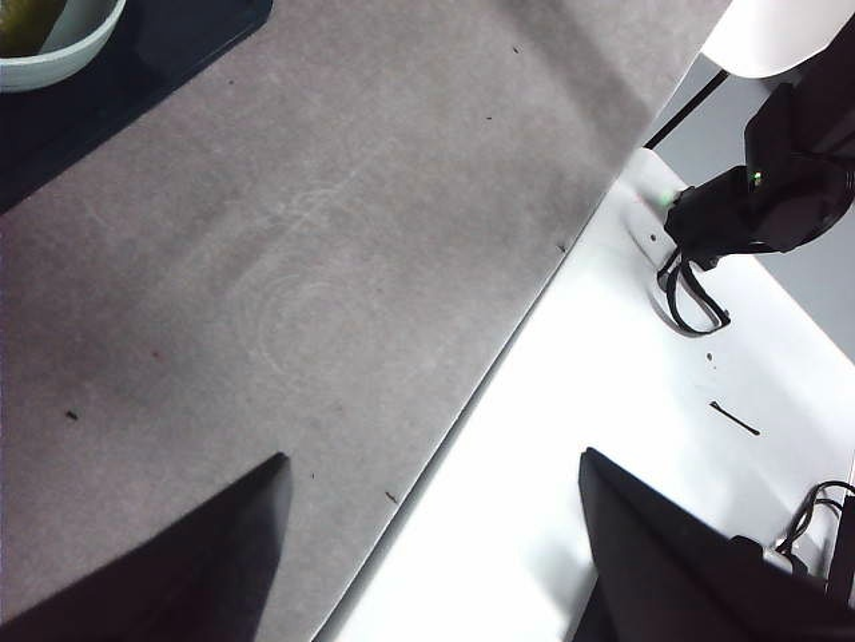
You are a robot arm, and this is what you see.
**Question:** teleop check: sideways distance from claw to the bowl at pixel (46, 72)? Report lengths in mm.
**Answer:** 171 mm to the left.

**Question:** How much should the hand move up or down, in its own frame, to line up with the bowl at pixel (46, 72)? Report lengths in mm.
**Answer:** 80 mm up.

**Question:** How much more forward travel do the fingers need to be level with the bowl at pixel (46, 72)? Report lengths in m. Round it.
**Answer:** Around 0.18 m.

